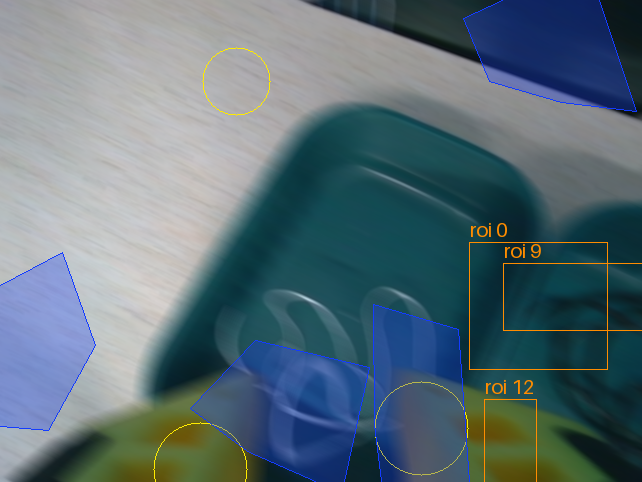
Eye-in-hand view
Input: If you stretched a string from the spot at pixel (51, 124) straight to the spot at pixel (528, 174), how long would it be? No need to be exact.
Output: 41 centimeters
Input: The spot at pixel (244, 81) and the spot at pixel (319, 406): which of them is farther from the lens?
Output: the spot at pixel (244, 81)
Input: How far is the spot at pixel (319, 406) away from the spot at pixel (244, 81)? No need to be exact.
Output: 28 centimeters
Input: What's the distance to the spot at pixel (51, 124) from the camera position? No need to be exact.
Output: 35 centimeters
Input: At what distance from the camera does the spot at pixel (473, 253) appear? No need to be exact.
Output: 28 centimeters
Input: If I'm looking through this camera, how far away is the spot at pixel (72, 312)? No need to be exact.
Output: 30 centimeters
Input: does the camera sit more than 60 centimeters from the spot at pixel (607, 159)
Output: nope
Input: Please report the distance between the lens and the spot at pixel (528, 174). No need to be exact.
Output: 31 centimeters
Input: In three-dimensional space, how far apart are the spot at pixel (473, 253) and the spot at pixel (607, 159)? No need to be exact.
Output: 14 centimeters
